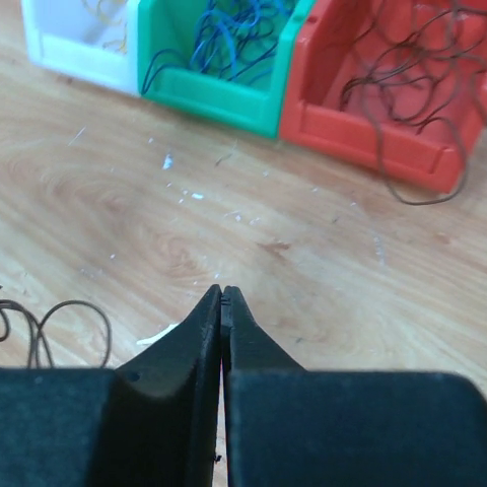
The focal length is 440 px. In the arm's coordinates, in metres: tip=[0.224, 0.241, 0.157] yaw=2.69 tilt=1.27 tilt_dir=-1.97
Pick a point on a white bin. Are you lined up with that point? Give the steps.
White bin: pixel (80, 46)
Going straight down, the gripper lands at: (276, 357)
Error right in the image ≈ -0.146 m
Error up in the image ≈ 0.245 m
Image right, in the arm's axes = (cos(yaw), sin(yaw)) = (cos(2.69), sin(2.69)) = (-0.900, 0.436)
Image up, in the arm's axes = (-sin(yaw), cos(yaw)) = (-0.436, -0.900)
Move = error right · image right + error up · image up = -0.146 · (-0.900, 0.436) + 0.245 · (-0.436, -0.900) = (0.025, -0.284) m
Target = tip + move = (0.224, 0.241) + (0.025, -0.284) = (0.249, -0.043) m
Length of the move = √(0.025² + (-0.284)²) = 0.285 m
Lined up (within 0.02 m)? 0.285 ≥ 0.02, so no
